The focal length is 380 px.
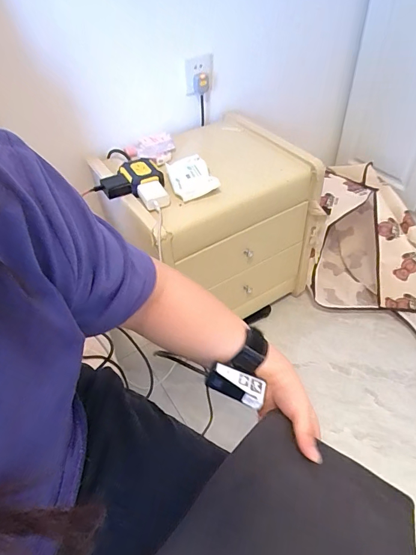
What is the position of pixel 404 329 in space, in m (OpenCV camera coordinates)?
(0.594, 0.156, 1.140)

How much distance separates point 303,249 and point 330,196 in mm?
200

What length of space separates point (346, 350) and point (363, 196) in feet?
1.55

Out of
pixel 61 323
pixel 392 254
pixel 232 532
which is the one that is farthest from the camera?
pixel 392 254

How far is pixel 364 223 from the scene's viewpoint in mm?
1339

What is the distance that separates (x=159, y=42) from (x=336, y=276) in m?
0.90

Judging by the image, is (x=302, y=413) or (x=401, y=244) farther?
(x=401, y=244)

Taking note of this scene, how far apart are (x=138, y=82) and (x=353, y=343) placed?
103.0cm

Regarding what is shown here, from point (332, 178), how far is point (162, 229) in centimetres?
72.7

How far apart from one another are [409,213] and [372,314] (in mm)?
394

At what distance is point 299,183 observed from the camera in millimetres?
891

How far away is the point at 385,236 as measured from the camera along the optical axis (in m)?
1.12

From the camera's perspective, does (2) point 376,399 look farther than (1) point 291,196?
Yes

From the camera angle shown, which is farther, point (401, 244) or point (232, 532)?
point (401, 244)

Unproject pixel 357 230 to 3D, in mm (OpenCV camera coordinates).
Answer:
(542, -170, 1363)

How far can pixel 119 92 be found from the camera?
3.951 feet

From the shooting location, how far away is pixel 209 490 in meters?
0.33

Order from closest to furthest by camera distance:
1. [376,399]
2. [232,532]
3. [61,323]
[61,323]
[232,532]
[376,399]

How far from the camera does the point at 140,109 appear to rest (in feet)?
3.98

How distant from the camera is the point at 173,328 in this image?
42.9 cm

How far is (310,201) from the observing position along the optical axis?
0.96 metres

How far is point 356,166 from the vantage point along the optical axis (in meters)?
1.44

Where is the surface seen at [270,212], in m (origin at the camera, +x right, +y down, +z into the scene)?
(0.150, -0.156, 0.902)
